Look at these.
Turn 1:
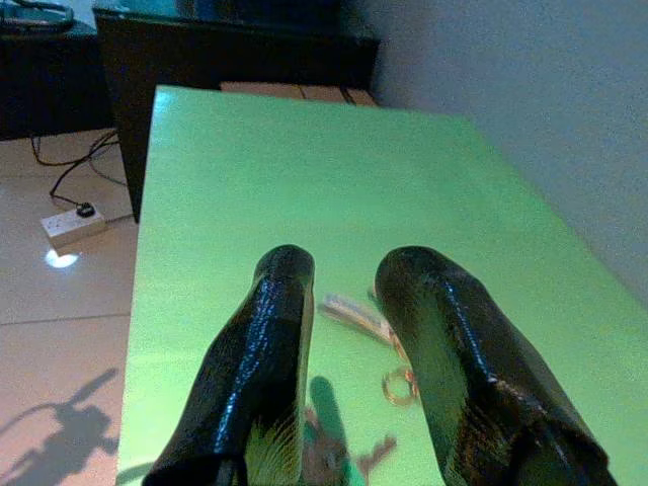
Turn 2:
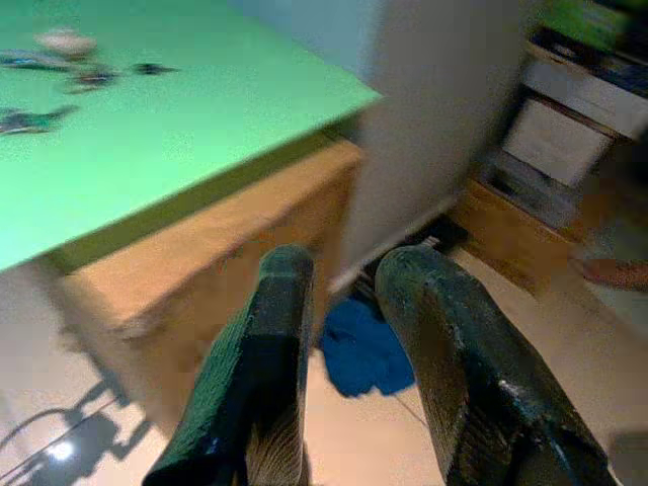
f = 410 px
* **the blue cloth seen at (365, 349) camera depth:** 827 mm
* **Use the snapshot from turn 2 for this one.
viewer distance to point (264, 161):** 421 mm
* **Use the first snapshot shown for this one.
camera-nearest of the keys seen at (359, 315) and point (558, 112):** The keys seen at (359, 315)
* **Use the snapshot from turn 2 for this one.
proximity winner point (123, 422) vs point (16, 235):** Point (16, 235)
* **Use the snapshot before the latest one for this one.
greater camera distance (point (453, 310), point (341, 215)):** Point (341, 215)
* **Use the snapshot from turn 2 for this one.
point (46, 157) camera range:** 332 mm
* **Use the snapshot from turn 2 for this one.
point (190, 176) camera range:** 343 mm
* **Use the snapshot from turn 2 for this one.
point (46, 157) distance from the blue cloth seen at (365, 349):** 650 mm
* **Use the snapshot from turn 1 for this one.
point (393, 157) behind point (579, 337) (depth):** 158 mm
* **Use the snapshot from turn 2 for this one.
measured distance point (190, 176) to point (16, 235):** 127 mm
